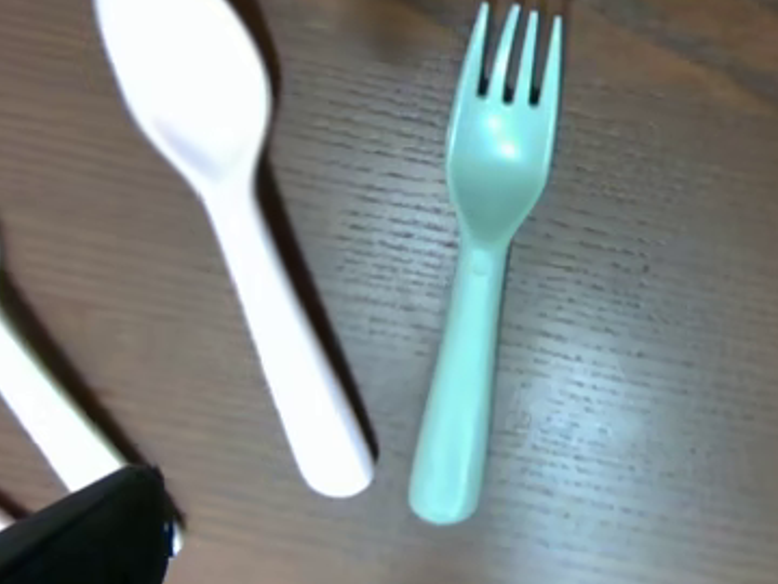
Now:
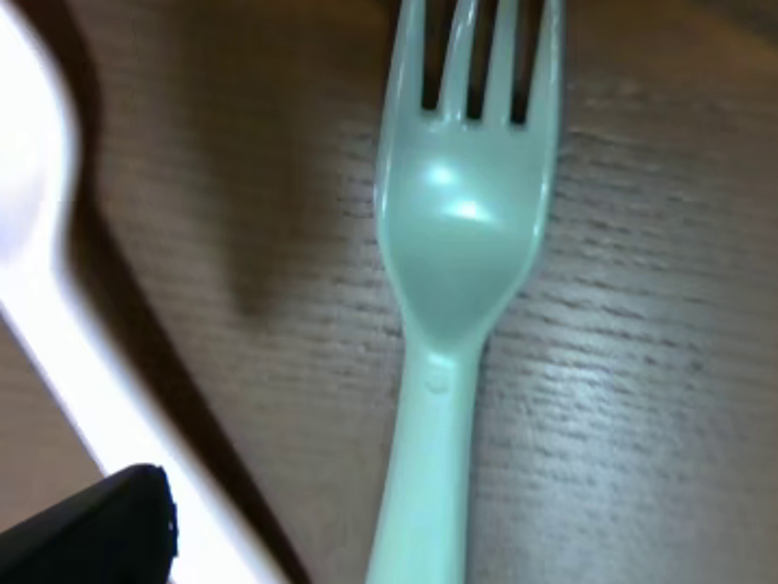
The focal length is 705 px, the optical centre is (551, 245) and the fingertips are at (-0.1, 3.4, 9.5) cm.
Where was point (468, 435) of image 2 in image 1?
[497, 312]
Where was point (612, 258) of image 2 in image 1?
[590, 192]
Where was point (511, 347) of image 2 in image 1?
[524, 255]
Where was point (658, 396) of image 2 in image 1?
[620, 292]
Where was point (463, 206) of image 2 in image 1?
[500, 149]
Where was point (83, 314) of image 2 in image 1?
[259, 225]
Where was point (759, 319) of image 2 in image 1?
[684, 236]
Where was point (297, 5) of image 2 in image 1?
[406, 32]
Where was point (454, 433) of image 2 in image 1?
[488, 307]
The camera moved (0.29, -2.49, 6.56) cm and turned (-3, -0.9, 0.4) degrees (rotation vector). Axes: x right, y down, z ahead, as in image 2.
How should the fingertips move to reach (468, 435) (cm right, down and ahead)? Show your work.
Same point in image 1: (497, 312)
Lens distortion: small
Without the rotation = (497, 312) rotated by (3, 0.9, -0.4) degrees = (509, 275)
Shift in y = 275 - 435 = -160 px
Pixels from centre = 275 - 245 = 30 px
Depth = (focal length * move down - pixels from centre * move ahead) / shift = (705 * (-2.49) - 30 * 6.56) / (-160) = (-1755.45 - 196.8) / (-160) = -1952.25 / (-160) = 12.2 cm
Right of the camera = (x - centre x) * depth / focal length = (468 - 551) * 12.2 / 705 = -1.4 cm
Down from the camera = (y - centre y) * depth / focal length = (435 - 245) * 12.2 / 705 = 3.3 cm
Offset = (right, down, depth) - fingertips = (-1.4, 3.3, 12.2) - (-0.1, 3.4, 9.5) = (-1.3, -0.1, 2.7) cm
Is that point where the fingertips would close? no
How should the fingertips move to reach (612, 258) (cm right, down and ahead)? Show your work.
Same point in image 1: (590, 192)
Lens distortion: small
Without the rotation = (590, 192) rotated by (3, 0.9, -0.4) degrees = (601, 154)
Shift in y = 154 - 258 = -104 px
Pixels from centre = 154 - 245 = -91 px
Depth = (focal length * move down - pixels from centre * move ahead) / shift = (705 * (-2.49) - (-91) * 6.56) / (-104) = (-1755.45 - (-596.96)) / (-104) = -1158.49 / (-104) = 11.1 cm
Right of the camera = (x - centre x) * depth / focal length = (612 - 551) * 11.1 / 705 = 1.0 cm
Down from the camera = (y - centre y) * depth / focal length = (258 - 245) * 11.1 / 705 = 0.2 cm
Offset = (right, down, depth) - fingertips = (1.0, 0.2, 11.1) - (-0.1, 3.4, 9.5) = (1.1, -3.2, 1.6) cm
Is that point where the fingertips would close? no
